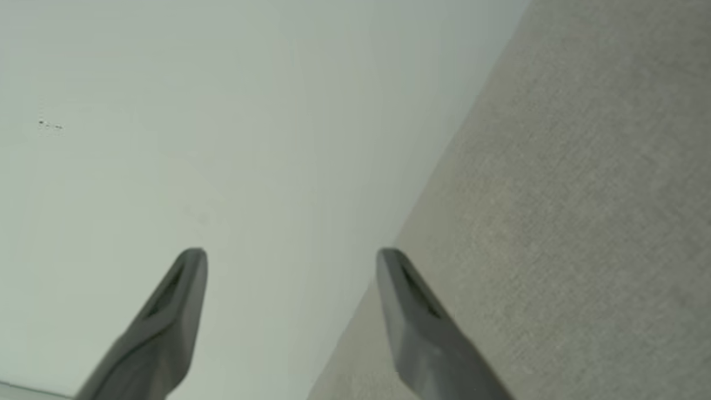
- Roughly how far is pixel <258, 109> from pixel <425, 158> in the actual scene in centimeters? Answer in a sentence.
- The distance from pixel <258, 109> to pixel <425, 158> is 25.2 centimetres.
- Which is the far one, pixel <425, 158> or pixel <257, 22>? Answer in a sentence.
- Ranking pixel <425, 158> and pixel <257, 22> by depth, the farther comes out as pixel <425, 158>.
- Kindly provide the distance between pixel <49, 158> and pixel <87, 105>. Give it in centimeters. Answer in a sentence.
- The Euclidean distance from pixel <49, 158> to pixel <87, 105> measures 12.8 centimetres.
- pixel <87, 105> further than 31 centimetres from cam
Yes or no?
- yes
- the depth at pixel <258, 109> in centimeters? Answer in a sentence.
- In camera coordinates, pixel <258, 109> has a depth of 60.1 centimetres.
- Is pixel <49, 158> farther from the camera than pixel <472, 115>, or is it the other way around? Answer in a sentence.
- Of the pair pixel <49, 158> and pixel <472, 115>, the one farther out is pixel <49, 158>.
